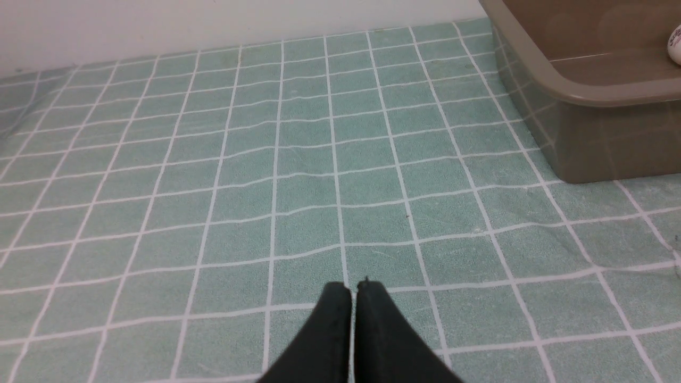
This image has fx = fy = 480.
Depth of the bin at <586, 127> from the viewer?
28.3 cm
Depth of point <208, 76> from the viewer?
51.2 cm
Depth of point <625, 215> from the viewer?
30.7 cm
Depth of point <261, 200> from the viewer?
35.6 cm
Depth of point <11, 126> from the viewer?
47.5 cm
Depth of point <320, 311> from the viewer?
9.8 cm
